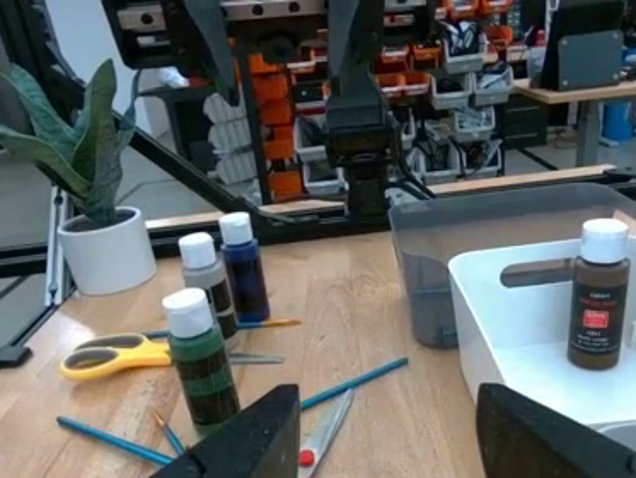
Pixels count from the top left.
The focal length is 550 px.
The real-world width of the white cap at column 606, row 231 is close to 2.6 centimetres.
